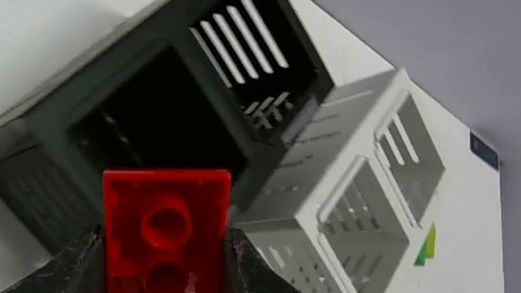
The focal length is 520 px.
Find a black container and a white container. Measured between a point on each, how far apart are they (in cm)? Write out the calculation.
Black container: pixel (214, 77), depth ≈ 26.2 cm
White container: pixel (306, 223), depth ≈ 29.5 cm
Offset in the image plane ≈ 9.4 cm
Depth offset = 29.5 − 26.2 = 3.3 cm
Total distance = √(offset in the image plane² + depth offset²) = √(9.4² + 3.3²) = 10.0 cm
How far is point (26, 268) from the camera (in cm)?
32.0
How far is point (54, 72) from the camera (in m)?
0.350
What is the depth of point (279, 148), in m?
0.287
